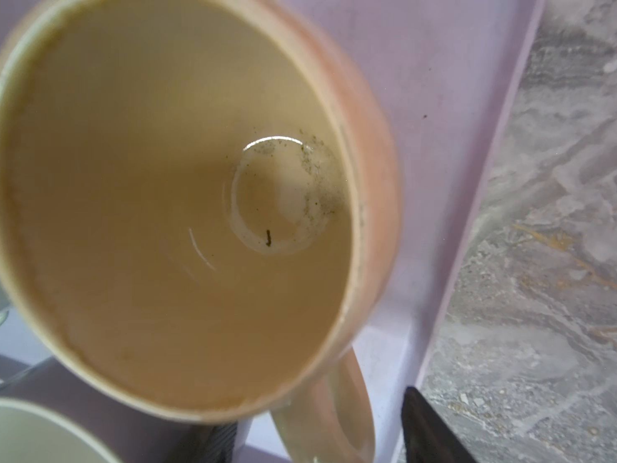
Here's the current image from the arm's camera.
Along the image's vertical axis, the tray near (x=440, y=54) is displaced from the beige mug near (x=254, y=170) in this direction: up.
For the tray near (x=440, y=54) to get to the beige mug near (x=254, y=170), it must be dragged across the image to the left.
